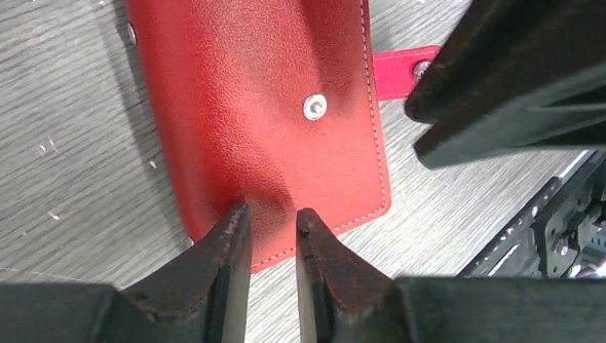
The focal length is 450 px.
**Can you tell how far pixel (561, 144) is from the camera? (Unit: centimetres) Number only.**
11.8

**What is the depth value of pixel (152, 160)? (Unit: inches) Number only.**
5.9

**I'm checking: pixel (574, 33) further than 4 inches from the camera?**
no

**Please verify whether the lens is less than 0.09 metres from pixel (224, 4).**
no

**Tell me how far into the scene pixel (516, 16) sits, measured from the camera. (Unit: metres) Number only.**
0.100

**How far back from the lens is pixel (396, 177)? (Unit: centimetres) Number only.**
23.2

